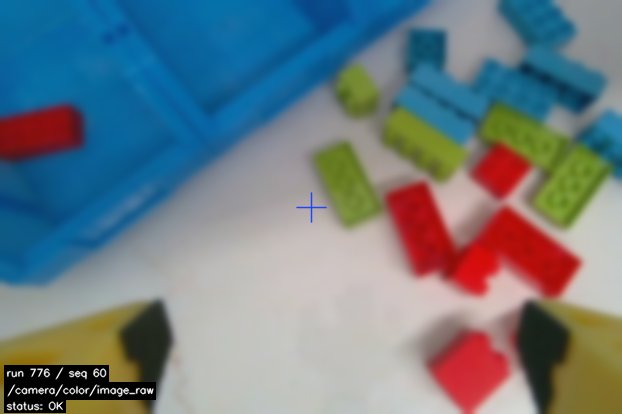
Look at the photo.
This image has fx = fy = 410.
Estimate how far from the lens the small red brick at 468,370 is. 0.256 m
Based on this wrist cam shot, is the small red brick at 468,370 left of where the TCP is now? no
